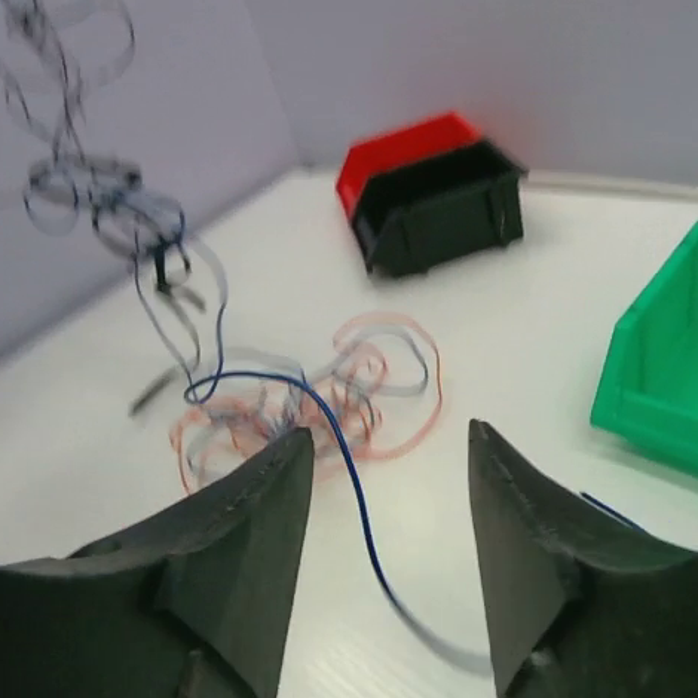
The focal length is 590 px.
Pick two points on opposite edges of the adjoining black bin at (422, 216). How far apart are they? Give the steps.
Actual size: about 19.5 cm
Edges: (351, 221), (519, 165)
Size in pixels = sqrt((519 - 351)^2 + (221 - 165)^2) = 177 px
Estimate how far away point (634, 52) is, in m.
0.591
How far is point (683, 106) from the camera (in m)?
0.596
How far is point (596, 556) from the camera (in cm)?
6.8
